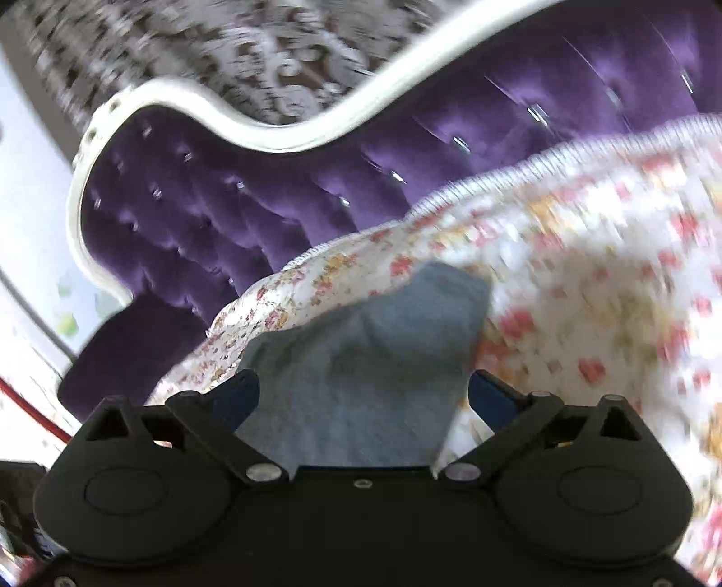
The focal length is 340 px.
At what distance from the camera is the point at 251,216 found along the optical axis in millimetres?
521

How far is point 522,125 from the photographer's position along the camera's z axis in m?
0.276

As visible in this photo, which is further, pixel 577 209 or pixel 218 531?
pixel 577 209

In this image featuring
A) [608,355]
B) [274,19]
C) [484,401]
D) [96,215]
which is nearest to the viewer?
[484,401]

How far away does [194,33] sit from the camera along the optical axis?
33.9 centimetres

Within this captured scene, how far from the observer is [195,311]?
0.616 metres

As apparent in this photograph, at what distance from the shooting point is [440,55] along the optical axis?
28.4 centimetres

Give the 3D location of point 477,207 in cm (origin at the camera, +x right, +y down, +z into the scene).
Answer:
(10.5, -8.3, 29.4)

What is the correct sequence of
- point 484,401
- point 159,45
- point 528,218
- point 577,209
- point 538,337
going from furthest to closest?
point 159,45
point 528,218
point 577,209
point 538,337
point 484,401

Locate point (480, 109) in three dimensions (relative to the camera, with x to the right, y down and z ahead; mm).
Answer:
(117, -189, 289)

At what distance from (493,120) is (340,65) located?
23.5cm

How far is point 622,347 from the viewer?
0.129 m

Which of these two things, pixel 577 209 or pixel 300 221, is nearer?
pixel 577 209

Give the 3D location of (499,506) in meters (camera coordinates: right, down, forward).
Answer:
(0.023, 0.035, 0.046)

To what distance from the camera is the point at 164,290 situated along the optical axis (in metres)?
0.591

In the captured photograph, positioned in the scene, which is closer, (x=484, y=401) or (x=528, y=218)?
(x=484, y=401)

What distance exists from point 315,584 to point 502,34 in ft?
1.256

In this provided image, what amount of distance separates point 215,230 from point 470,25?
1.662 ft

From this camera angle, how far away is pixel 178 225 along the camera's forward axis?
1.796ft

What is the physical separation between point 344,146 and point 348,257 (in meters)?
0.151

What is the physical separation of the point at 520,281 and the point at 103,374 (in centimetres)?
68.7

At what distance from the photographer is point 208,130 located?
47.5cm

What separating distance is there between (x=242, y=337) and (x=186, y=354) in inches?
9.23
